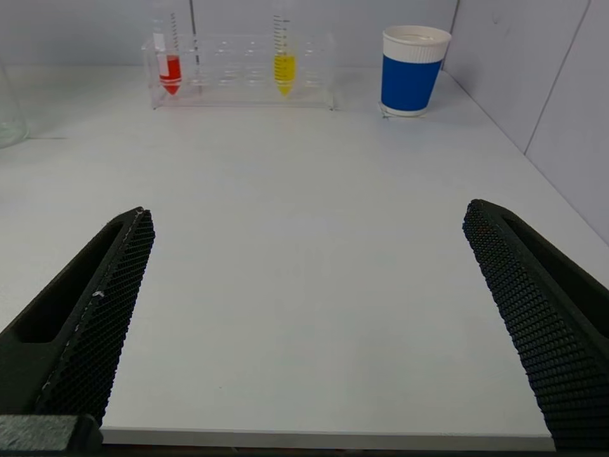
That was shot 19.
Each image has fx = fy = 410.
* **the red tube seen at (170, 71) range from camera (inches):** 20.0
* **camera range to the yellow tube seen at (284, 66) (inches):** 20.0
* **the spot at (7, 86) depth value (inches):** 16.5
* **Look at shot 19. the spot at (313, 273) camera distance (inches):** 11.9
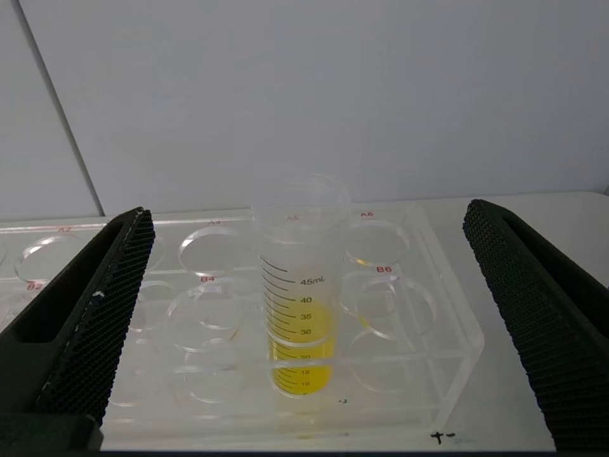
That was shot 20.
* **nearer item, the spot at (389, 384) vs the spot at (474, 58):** spot at (389, 384)
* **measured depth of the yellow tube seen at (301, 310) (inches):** 5.4
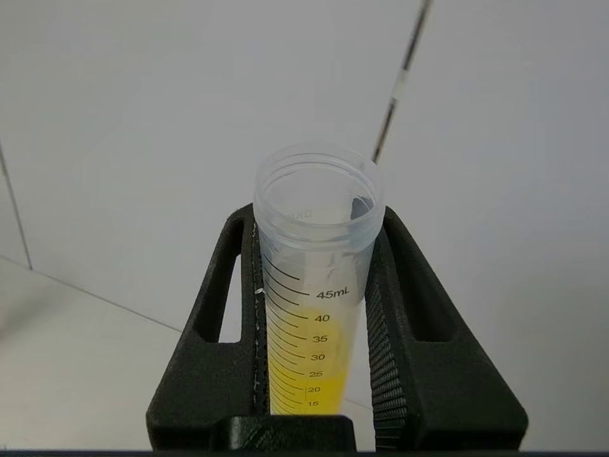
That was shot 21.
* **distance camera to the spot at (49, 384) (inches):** 17.0
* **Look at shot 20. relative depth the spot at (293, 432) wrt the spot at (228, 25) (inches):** -1.6
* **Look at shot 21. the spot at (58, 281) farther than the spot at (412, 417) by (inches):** 18.7
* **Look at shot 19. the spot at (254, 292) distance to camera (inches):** 11.2
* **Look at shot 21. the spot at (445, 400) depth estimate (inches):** 2.8
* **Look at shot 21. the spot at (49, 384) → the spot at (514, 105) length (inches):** 20.1
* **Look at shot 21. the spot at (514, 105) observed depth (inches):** 11.1
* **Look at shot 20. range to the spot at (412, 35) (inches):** 9.8
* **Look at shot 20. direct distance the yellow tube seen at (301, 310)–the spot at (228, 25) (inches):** 7.0
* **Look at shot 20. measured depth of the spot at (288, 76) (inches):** 10.1
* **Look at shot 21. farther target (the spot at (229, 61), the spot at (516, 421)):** spot at (229, 61)
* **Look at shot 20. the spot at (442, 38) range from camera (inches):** 9.9
